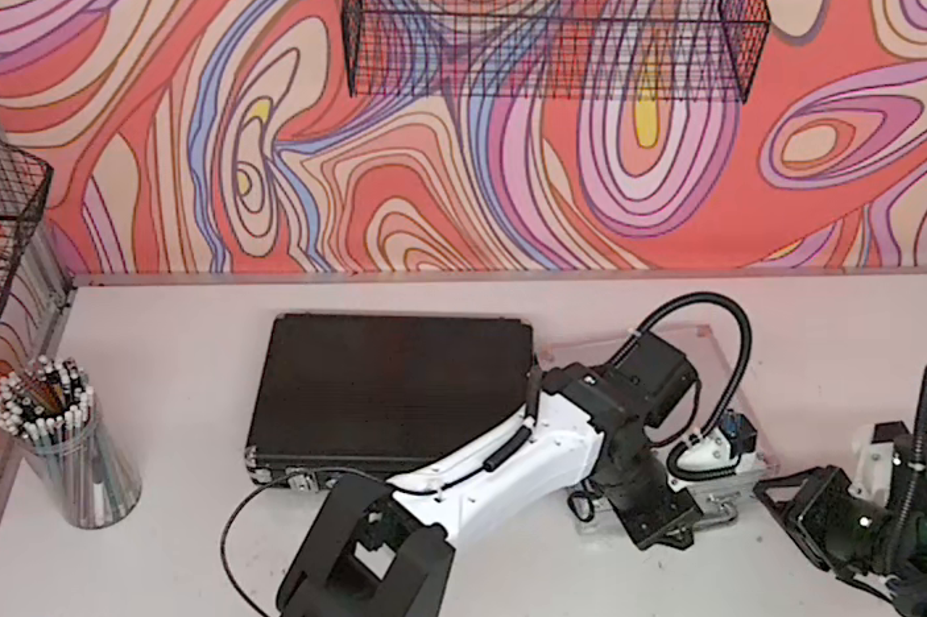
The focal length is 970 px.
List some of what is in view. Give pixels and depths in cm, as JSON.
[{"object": "clear plastic pencil jar", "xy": [45, 400], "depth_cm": 91.1}]
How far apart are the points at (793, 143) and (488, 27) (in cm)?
38.4
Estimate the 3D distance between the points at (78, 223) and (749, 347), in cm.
81.8
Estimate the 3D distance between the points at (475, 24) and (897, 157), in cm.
52.3
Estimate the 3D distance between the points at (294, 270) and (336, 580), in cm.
69.9
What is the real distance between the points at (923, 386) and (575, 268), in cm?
56.6
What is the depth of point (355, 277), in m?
1.258
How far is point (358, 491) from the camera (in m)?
0.619
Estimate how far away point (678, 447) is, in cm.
86.1
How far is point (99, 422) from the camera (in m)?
0.916
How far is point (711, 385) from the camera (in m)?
0.858
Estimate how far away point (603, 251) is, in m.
1.241
